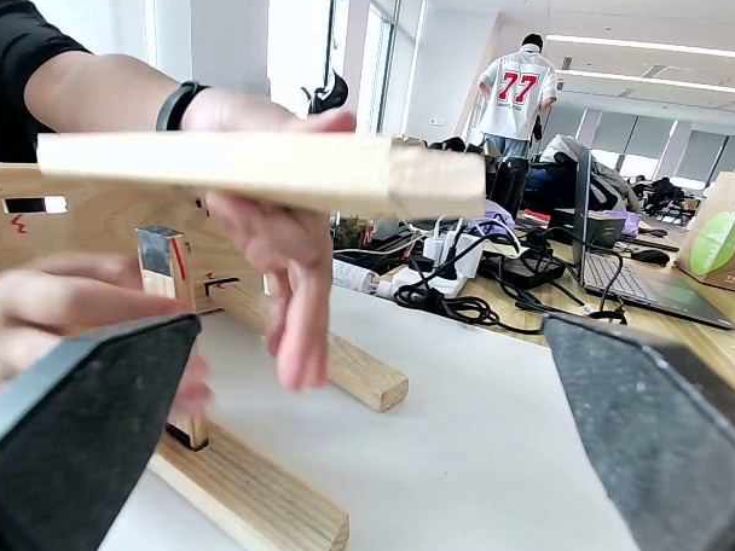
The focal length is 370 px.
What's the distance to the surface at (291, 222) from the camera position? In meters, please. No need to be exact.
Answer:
Approx. 0.17 meters
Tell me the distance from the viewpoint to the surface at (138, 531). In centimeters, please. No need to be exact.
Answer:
Approx. 18 centimeters
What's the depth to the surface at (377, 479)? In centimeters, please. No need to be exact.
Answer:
Approx. 23 centimeters
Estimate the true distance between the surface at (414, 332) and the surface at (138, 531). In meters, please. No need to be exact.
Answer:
Approx. 0.30 meters
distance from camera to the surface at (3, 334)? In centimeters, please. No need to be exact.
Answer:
Approx. 15 centimeters
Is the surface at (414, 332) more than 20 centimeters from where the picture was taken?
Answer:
Yep
